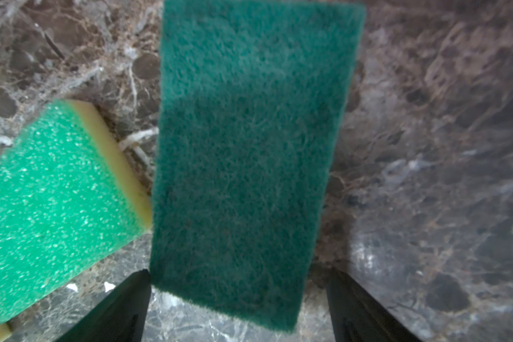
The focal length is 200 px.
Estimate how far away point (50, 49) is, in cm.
11.1
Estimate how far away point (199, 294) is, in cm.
8.9
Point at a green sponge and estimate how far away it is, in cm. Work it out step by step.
Location: (258, 59)
Opposite edges: (157, 153), (328, 168)
Apparent size = √((328 − 157)² + (168 − 153)²) = 172 px
Physical size ≈ 6.6 cm
Distance = focal length × physical size / apparent size = 200 × 6.6 / 172 = 7.7 cm
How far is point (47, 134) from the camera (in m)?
0.094
